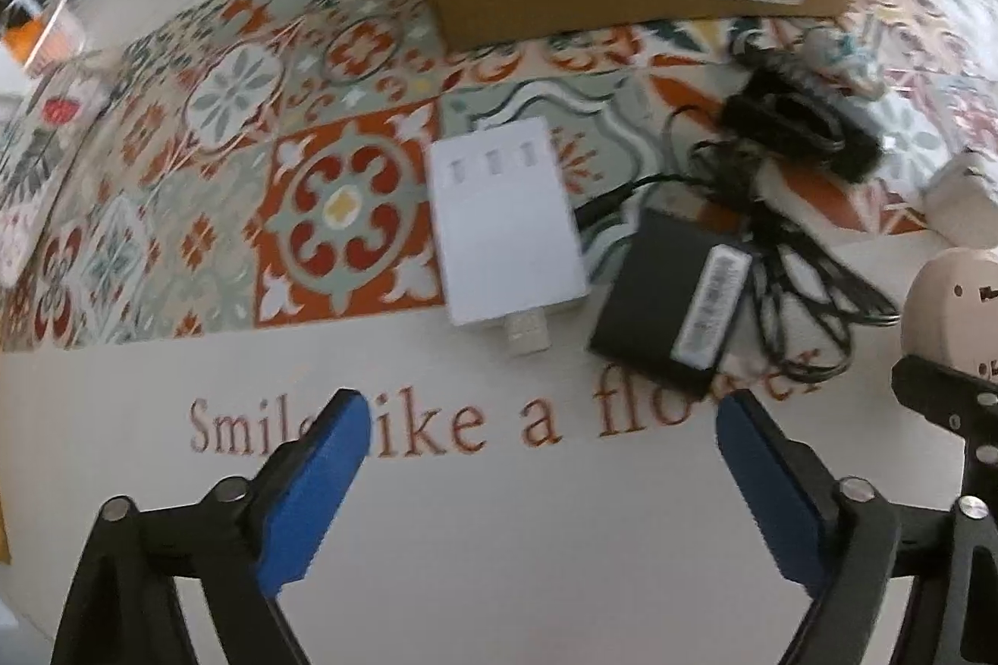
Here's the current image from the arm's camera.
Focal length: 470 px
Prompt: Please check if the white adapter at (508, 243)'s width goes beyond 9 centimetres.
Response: no

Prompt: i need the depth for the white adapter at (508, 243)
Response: ~16.4 centimetres

